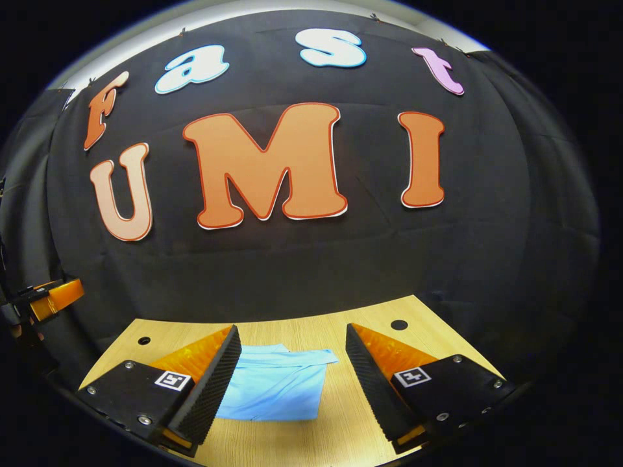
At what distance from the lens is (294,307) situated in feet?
1.947

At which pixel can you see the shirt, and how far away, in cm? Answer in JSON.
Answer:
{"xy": [274, 393], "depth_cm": 31.4}

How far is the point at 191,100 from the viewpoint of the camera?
1.135 ft

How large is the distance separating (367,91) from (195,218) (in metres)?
0.580

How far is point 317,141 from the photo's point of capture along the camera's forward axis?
0.432 metres

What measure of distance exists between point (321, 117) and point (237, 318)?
690 mm

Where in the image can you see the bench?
(364, 416)

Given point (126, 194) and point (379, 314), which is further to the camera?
point (379, 314)

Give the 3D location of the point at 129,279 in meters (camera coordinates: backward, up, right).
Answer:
(-0.447, -0.161, -0.561)

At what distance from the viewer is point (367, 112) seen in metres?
0.428

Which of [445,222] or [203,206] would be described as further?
[445,222]

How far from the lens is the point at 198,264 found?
1.610 ft

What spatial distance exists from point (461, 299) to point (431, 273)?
0.303m

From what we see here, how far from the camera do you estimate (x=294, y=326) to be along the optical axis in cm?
58.0

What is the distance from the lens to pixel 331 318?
611 millimetres

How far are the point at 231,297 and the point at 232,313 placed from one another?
79 mm

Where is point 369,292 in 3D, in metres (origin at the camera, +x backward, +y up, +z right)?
(-0.617, -0.208, 0.187)

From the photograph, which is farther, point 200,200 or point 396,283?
point 396,283

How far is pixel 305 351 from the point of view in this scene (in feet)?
1.528
